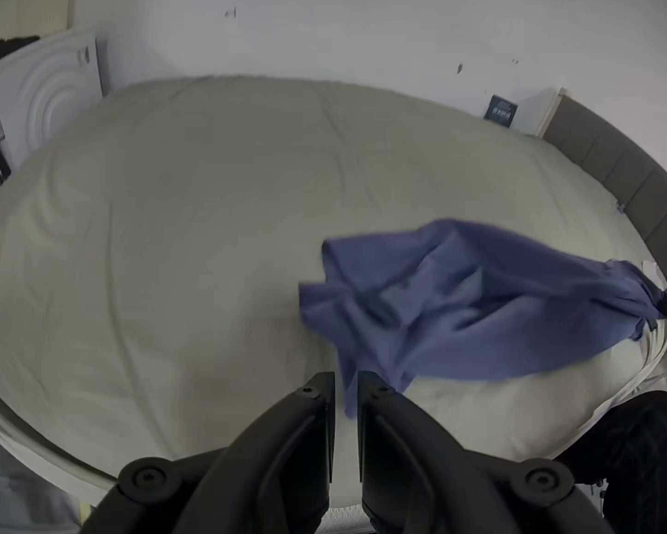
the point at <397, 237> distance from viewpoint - 289 mm
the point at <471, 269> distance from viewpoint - 281 mm
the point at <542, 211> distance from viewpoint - 448 mm
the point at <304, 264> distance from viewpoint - 267 mm
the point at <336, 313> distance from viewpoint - 223 mm
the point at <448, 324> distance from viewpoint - 223 mm
